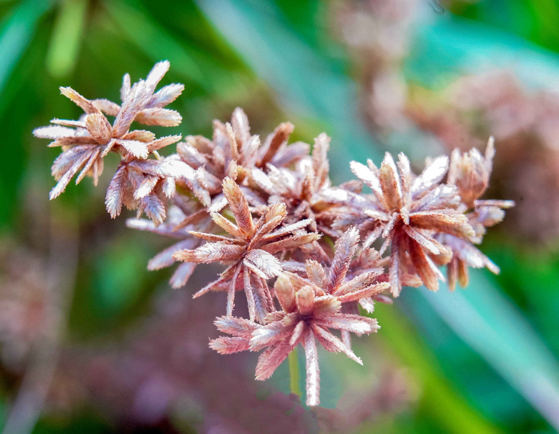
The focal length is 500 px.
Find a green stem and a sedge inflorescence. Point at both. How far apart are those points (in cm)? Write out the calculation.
Green stem: at (294, 372), depth ≈ 6.5 cm
Sedge inflorescence: at (282, 219), depth ≈ 5.0 cm
Difference in the image plane ≈ 2.0 cm
Depth difference = 6.5 - 5.0 = 1.5 cm
Straight-line distance = sqrt(difference in the image plane^2 + depth difference^2) = sqrt(2.0^2 + 1.5^2) = 2.5 cm
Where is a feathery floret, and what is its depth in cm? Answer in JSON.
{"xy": [305, 316], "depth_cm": 5.1}
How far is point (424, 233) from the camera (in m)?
0.05
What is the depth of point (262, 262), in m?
0.05
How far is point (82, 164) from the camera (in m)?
0.05
